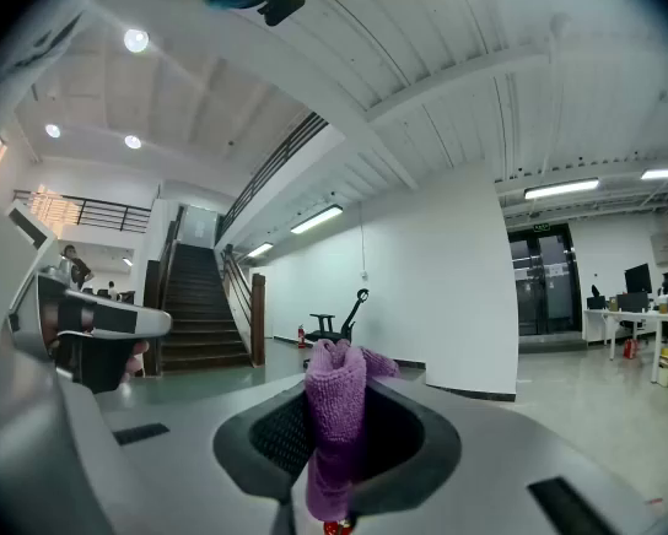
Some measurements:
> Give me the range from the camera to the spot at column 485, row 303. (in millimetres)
1557
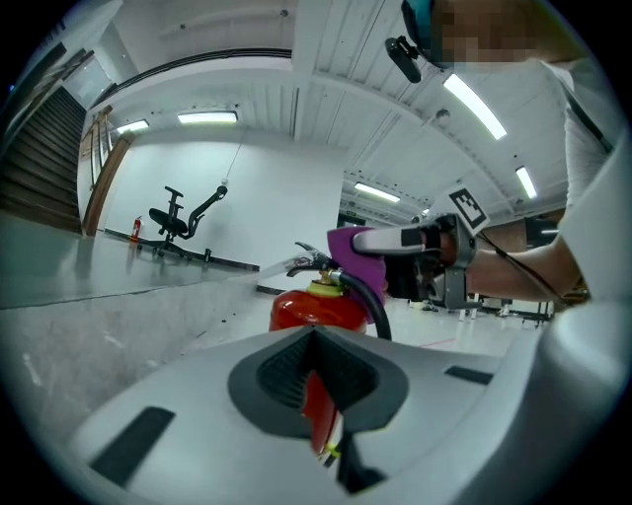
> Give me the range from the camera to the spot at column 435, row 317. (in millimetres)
1862
